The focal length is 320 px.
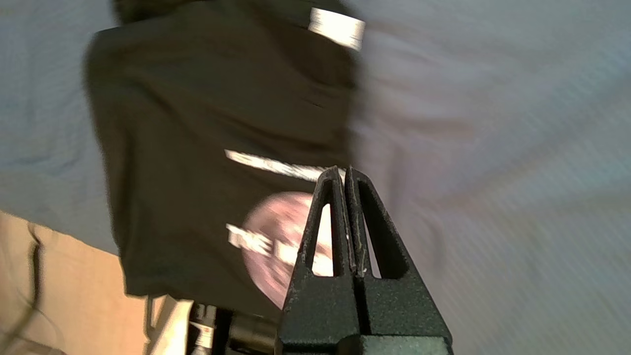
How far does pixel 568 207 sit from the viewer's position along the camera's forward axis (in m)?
0.261

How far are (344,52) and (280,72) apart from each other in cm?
5.4

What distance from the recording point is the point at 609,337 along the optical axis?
10.58 inches

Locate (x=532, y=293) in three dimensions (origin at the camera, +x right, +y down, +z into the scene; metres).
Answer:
(0.192, 0.101, 0.276)

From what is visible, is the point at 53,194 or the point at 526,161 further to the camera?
the point at 53,194

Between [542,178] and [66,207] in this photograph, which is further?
[66,207]

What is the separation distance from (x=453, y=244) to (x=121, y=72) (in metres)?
0.339

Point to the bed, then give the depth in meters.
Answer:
(492, 147), 0.268 meters

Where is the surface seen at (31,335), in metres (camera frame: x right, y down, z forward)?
(-1.097, 0.606, 1.214)

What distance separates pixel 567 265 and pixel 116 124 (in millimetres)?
421

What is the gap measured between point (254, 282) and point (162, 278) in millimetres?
100

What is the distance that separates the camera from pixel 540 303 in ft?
0.907

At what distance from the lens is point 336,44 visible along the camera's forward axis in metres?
0.250

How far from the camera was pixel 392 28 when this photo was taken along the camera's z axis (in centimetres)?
27.2

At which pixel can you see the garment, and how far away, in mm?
(197,147), 288 mm

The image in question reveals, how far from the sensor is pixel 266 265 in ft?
0.997

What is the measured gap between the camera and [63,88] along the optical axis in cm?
35.0

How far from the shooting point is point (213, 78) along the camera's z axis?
0.900 ft
